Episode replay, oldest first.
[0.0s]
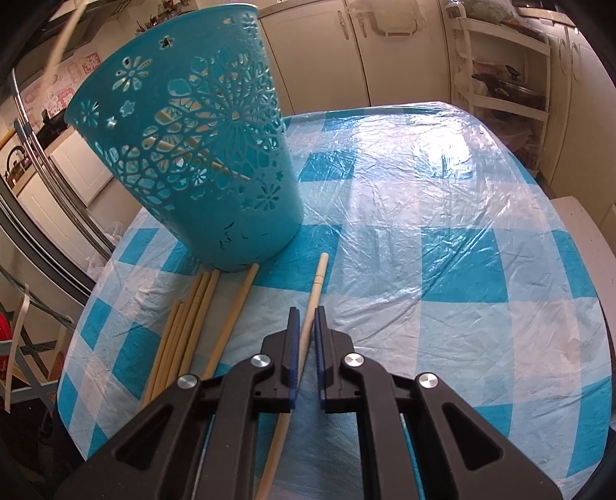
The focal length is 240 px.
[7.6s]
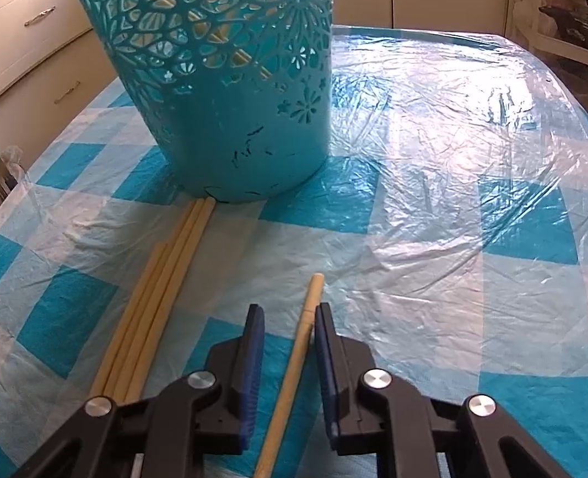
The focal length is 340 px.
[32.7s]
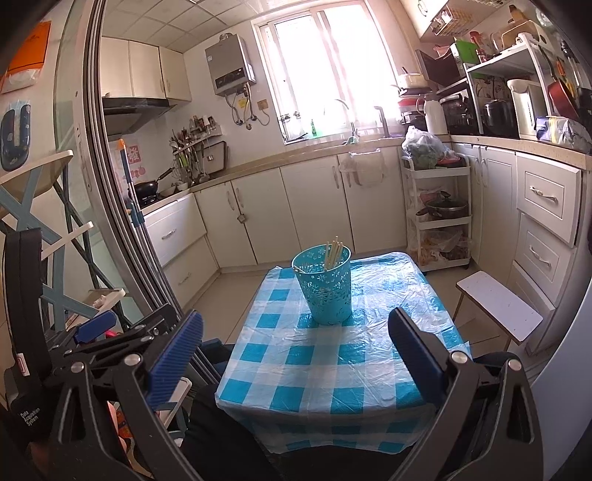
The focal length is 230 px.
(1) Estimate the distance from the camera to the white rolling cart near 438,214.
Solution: 1042 millimetres
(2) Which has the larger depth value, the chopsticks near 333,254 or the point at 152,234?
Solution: the point at 152,234
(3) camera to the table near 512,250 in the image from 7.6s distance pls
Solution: 135 millimetres
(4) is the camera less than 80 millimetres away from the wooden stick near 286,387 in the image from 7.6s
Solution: no
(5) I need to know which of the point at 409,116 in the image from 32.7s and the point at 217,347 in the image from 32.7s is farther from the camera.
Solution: the point at 409,116 in the image from 32.7s
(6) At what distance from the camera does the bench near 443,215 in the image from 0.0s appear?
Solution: 147 millimetres
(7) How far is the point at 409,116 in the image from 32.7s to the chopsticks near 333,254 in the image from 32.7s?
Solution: 1572 millimetres
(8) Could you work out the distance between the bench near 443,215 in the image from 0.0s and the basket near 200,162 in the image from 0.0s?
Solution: 155 millimetres
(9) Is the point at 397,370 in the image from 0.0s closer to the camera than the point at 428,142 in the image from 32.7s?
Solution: yes
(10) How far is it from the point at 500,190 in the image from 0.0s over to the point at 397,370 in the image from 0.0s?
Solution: 163 millimetres
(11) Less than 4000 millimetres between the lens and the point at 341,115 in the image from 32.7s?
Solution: yes
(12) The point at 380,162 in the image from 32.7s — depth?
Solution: 1108 millimetres
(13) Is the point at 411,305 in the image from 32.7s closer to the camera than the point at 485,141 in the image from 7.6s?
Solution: no
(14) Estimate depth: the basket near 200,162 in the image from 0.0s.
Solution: 98 millimetres
